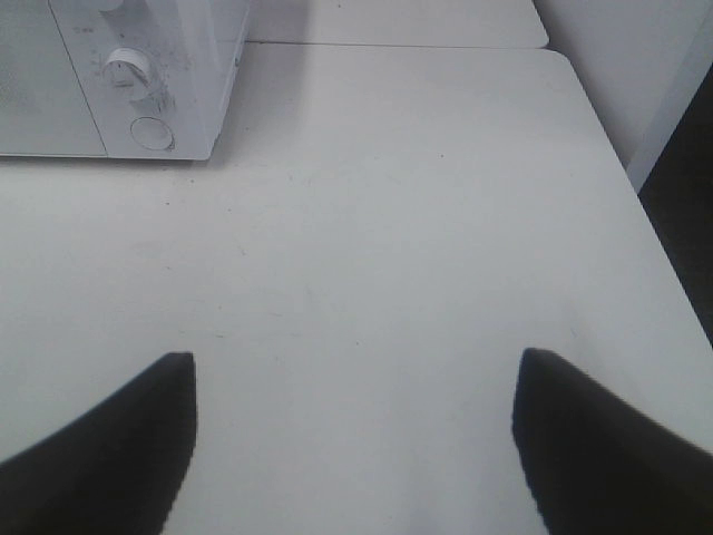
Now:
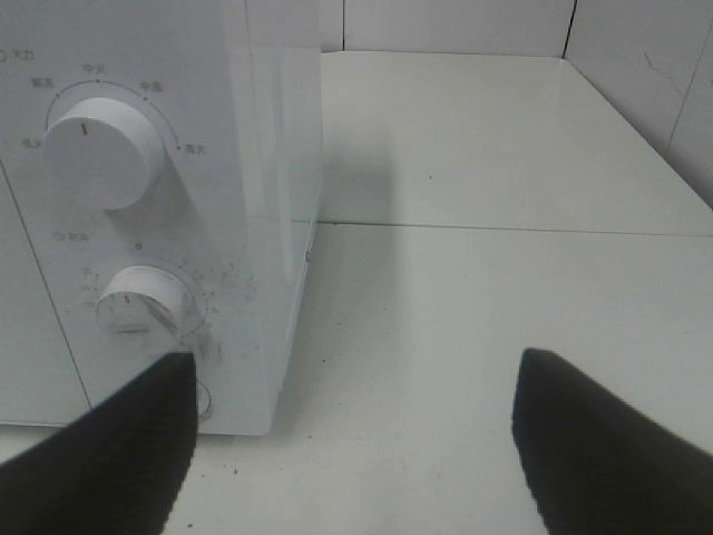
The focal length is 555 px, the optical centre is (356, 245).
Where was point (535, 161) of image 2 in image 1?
out of view
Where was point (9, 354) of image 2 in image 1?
[51, 107]
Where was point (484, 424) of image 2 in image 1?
[341, 159]
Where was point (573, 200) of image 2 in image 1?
[445, 24]
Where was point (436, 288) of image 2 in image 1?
[328, 86]
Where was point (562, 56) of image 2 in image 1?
out of view
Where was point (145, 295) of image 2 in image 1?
[129, 63]
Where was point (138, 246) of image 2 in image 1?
[121, 35]
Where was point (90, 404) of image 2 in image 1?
[102, 139]
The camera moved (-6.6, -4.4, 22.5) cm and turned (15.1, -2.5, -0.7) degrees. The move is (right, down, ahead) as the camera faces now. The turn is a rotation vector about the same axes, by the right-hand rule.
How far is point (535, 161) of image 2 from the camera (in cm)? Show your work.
In image 1: out of view, so can't triangulate
Depth by eye ≈ 64.9 cm
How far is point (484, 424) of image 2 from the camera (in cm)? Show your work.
In image 1: (341, 159)
Lens distortion: small
With the camera's turn undone = (341, 159) rotated by (-15.1, 2.5, 0.7) degrees = (366, 306)
Disparity in x = 366 - 484 = -118 px
Pixels from centre = 366 - 356 = 10 px
Depth = (focal length × move right - pixels from centre × move ahead) / disparity = (555 × (-6.6) - 10 × 22.5) / (-118) = (-3663 - 225) / (-118) = -3888 / (-118) = 32.9 cm
